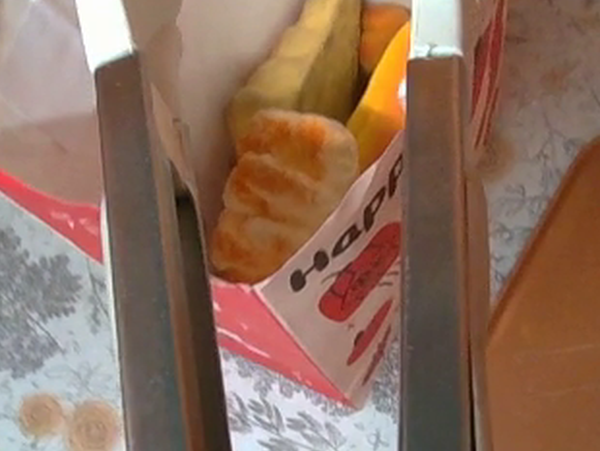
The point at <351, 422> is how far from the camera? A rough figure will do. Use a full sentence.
In camera coordinates, the point at <351, 422> has a depth of 44 cm.
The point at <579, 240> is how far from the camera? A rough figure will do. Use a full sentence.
In camera coordinates, the point at <579, 240> has a depth of 45 cm.
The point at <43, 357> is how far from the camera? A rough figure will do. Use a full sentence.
In camera coordinates, the point at <43, 357> has a depth of 50 cm.
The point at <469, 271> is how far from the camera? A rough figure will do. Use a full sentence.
In camera coordinates, the point at <469, 271> has a depth of 8 cm.
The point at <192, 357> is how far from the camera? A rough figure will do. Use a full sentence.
In camera coordinates, the point at <192, 357> has a depth of 8 cm.
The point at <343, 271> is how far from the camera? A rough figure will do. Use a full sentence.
In camera coordinates, the point at <343, 271> has a depth of 25 cm.
